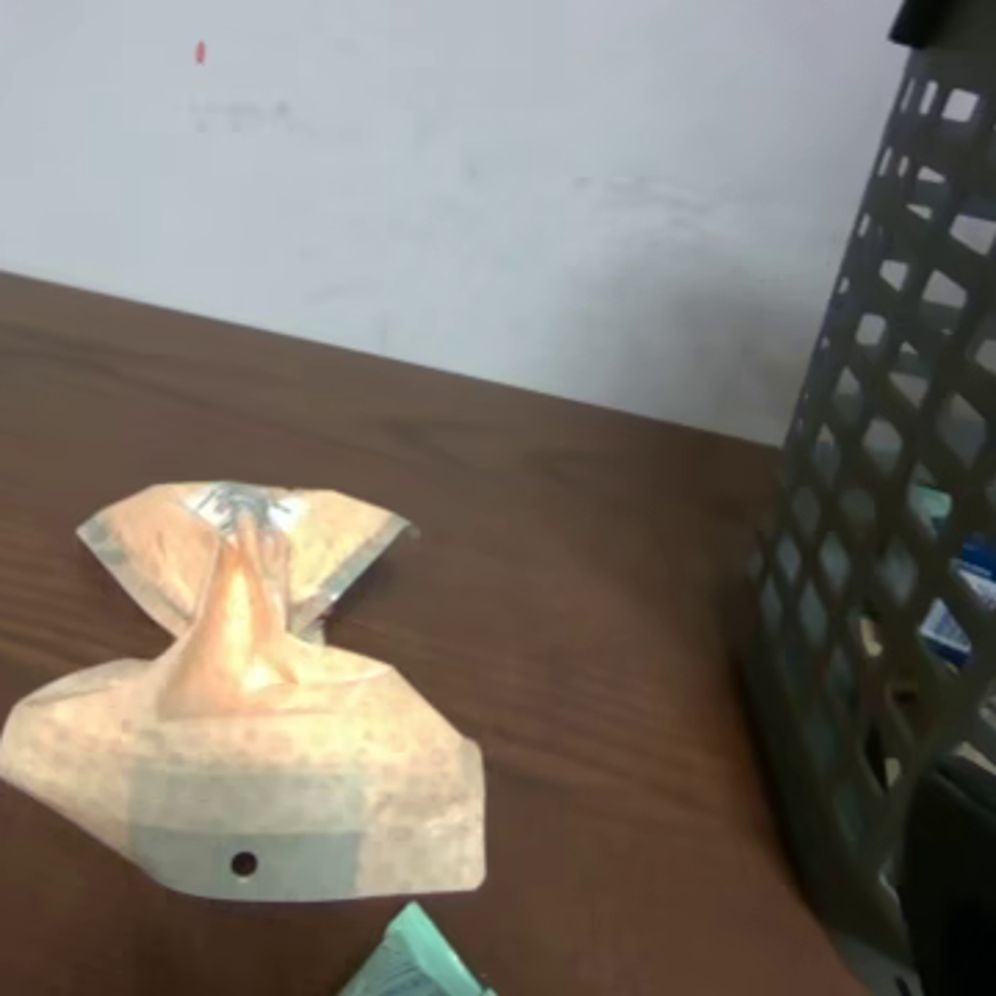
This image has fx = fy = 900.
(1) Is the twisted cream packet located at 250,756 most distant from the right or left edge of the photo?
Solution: right
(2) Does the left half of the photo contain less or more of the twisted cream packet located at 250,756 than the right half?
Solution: more
